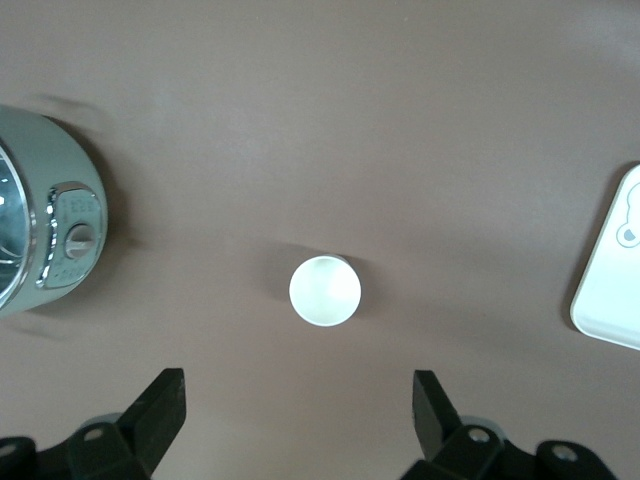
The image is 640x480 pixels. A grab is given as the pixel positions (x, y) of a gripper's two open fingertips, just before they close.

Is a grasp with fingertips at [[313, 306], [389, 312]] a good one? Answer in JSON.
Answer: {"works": false, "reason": "finger_hits_object"}

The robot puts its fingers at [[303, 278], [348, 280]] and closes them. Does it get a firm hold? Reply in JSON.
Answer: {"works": false, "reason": "too_narrow"}

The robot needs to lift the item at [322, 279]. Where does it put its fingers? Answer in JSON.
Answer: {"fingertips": [[288, 275], [364, 291]]}

